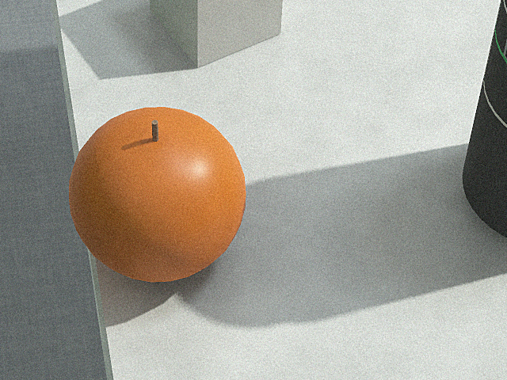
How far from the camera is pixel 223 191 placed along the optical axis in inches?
21.61

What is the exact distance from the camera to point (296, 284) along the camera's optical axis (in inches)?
23.09

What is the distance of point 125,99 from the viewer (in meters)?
0.66

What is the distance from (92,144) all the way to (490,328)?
0.605 feet

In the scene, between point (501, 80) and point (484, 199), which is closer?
point (501, 80)

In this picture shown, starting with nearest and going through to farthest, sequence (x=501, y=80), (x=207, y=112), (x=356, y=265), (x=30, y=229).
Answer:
(x=501, y=80) → (x=356, y=265) → (x=207, y=112) → (x=30, y=229)

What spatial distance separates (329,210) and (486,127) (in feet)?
0.27

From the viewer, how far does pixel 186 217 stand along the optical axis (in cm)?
53.9

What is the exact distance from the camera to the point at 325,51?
0.68m

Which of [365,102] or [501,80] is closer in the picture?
[501,80]

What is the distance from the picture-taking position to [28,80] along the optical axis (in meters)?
1.51

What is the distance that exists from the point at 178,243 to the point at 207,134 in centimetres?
4.7

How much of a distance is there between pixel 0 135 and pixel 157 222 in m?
0.95

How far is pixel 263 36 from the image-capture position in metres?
0.68

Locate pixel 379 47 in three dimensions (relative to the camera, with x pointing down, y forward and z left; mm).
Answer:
(-72, 683, -63)

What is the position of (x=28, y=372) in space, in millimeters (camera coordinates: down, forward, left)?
(170, 1263, 210)

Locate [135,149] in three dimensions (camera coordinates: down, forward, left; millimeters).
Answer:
(-16, 543, 47)

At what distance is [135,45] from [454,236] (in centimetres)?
19.0

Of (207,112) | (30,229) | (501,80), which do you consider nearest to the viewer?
(501,80)

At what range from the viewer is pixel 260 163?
63.1 cm

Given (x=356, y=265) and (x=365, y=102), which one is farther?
(x=365, y=102)

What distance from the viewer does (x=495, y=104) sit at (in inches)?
21.99

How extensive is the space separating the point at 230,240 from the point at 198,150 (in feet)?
0.14
